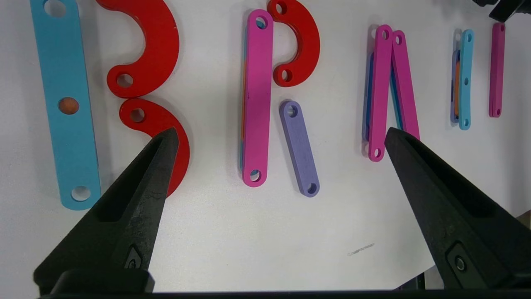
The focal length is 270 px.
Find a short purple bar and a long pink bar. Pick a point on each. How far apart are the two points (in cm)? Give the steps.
Short purple bar: pixel (300, 147), depth ~ 22.6 cm
Long pink bar: pixel (257, 95), depth ~ 20.0 cm
Difference in the image plane ~ 5.2 cm
Depth difference = 22.6 - 20.0 = 2.6 cm
Total distance = sqrt(difference in the image plane**2 + depth difference**2) = sqrt(5.2**2 + 2.6**2) = 5.8 cm
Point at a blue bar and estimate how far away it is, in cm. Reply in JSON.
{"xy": [64, 104], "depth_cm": 14.8}
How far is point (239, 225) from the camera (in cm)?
21.7
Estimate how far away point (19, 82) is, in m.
0.145
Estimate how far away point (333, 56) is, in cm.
24.0
